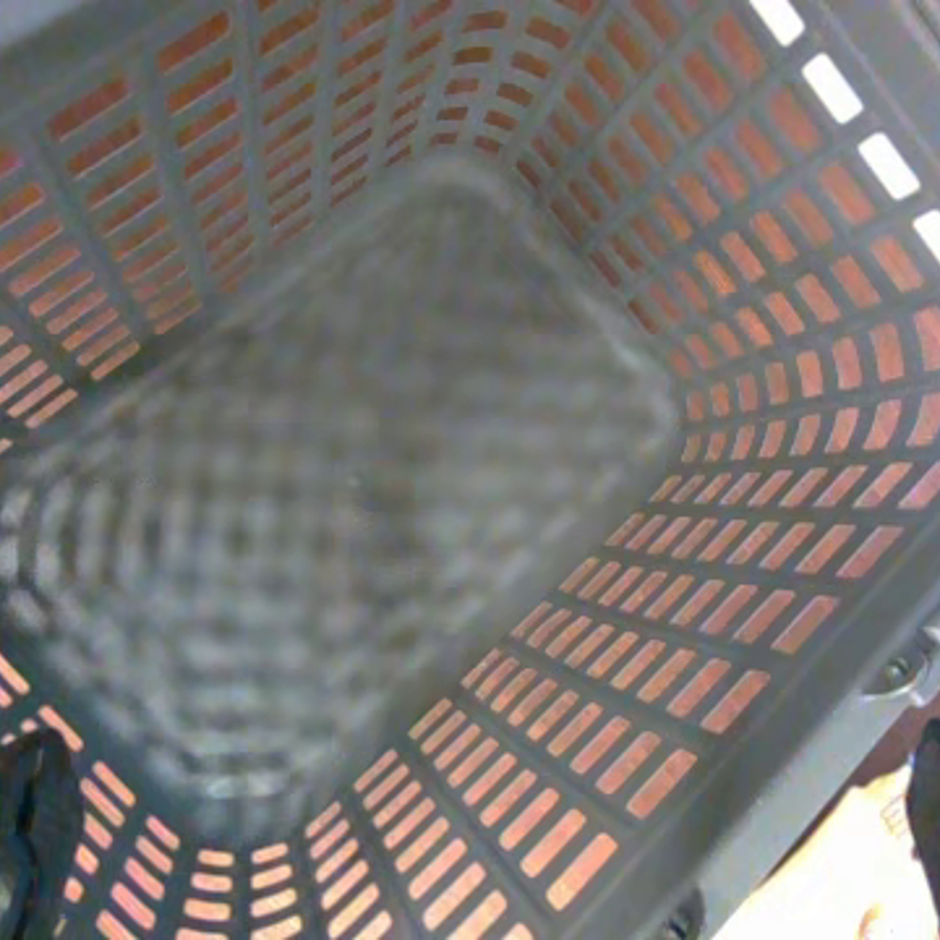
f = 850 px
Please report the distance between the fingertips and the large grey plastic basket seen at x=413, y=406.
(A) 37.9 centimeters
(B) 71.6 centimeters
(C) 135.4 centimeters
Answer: (A)
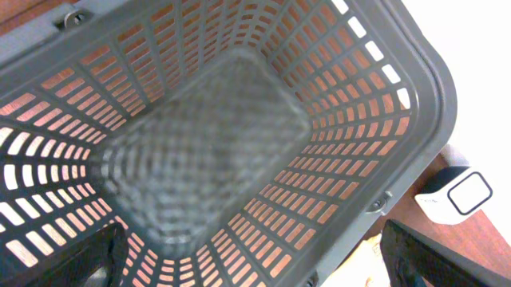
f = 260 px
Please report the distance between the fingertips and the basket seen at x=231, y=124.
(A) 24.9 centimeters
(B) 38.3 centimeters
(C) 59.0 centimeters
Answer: (B)
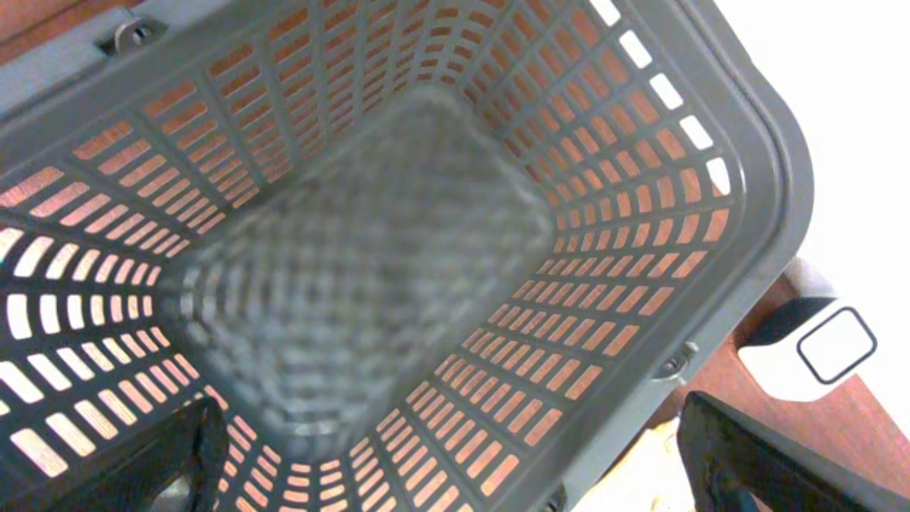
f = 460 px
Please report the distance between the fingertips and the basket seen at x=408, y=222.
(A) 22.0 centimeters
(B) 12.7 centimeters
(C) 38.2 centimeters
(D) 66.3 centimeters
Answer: (C)
